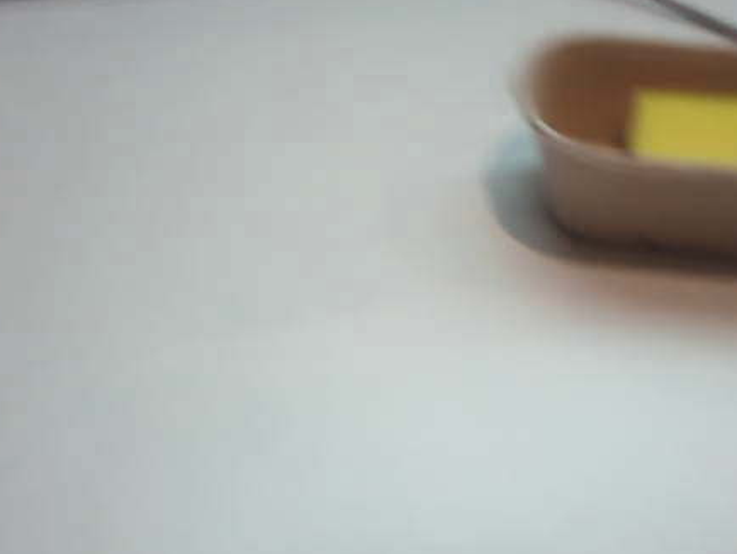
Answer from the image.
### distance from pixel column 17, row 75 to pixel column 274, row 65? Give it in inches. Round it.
~5 inches.

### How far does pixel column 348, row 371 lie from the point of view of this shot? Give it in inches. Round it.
~10 inches.

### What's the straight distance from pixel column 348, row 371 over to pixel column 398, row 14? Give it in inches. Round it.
~12 inches.

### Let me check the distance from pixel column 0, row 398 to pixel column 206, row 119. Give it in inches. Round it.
~7 inches.

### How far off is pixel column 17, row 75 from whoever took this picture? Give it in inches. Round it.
~17 inches.

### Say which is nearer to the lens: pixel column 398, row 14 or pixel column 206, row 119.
Pixel column 206, row 119.

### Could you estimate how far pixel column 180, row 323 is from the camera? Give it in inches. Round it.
~11 inches.

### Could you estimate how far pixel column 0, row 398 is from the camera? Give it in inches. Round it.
~10 inches.

